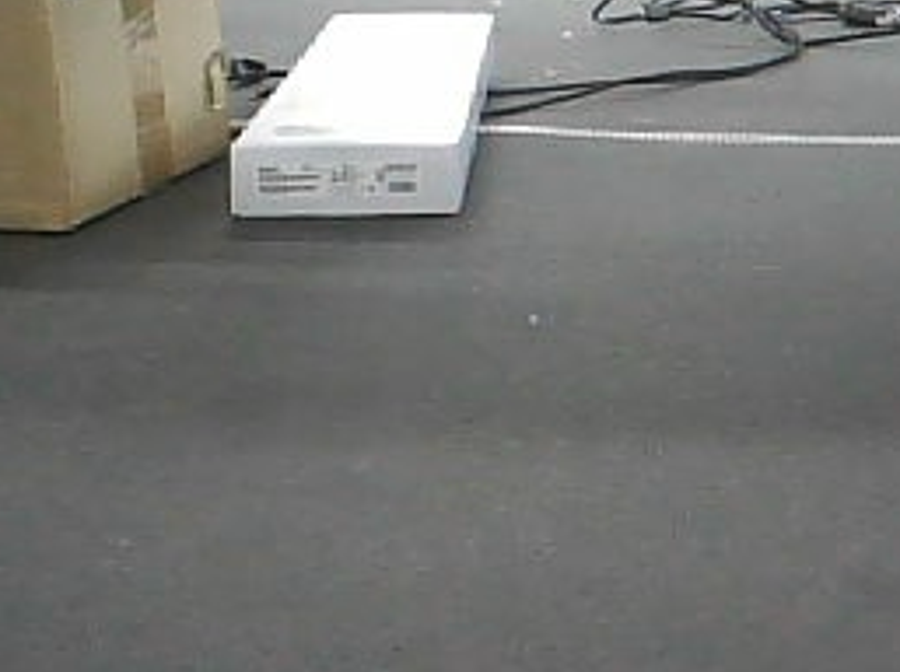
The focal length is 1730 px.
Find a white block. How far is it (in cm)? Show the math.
Pixel: (369, 127)
Endpoints: (257, 115), (478, 115)
Size in pixels = 478 - 257 = 221 px
Physical size ≈ 14.4 cm
Depth = focal length × physical size / size in pixels = 1730 × 14.4 / 221 = 112.7 cm
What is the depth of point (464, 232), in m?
1.046
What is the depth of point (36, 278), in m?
0.945
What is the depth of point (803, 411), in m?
0.755
